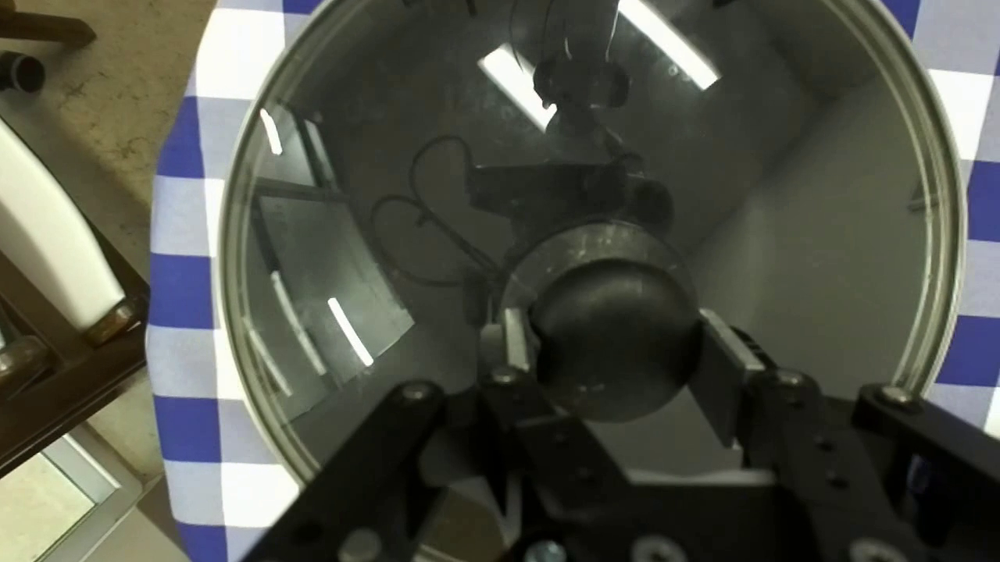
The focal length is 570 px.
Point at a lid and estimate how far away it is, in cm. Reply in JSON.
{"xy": [473, 126], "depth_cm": 19.6}
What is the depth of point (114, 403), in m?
1.080
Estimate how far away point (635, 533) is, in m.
0.074
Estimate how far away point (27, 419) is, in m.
0.524
